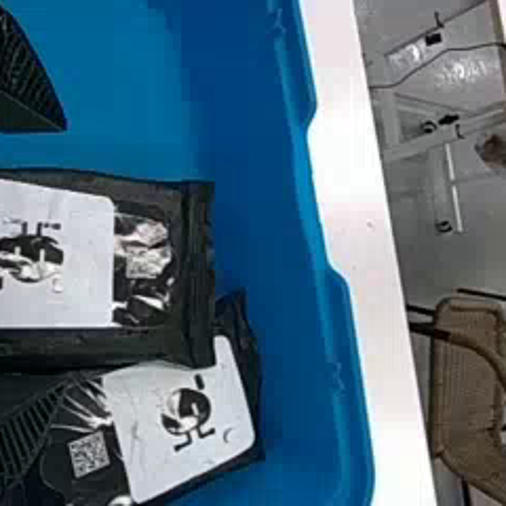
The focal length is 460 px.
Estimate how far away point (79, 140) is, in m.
0.228
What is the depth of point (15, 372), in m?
0.179
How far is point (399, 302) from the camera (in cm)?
39.7
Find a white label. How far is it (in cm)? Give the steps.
Location: (20, 275)
Edge pixels: (17, 182), (17, 325)
Size in pixels = 325 - 182 = 143 px
Physical size ~ 5.5 cm
Distance = focal length * physical size / size in pixels = 460 * 5.5 / 143 = 17.7 cm
